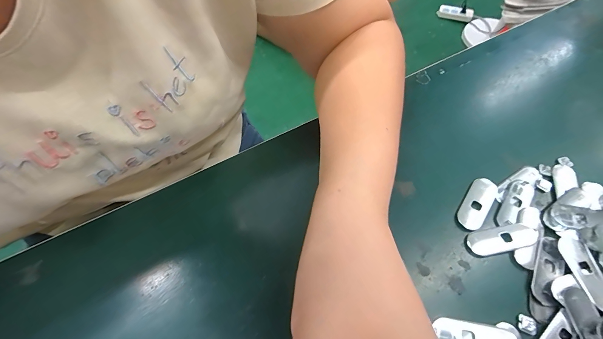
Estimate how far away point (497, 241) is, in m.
0.214
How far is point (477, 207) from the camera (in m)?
0.230
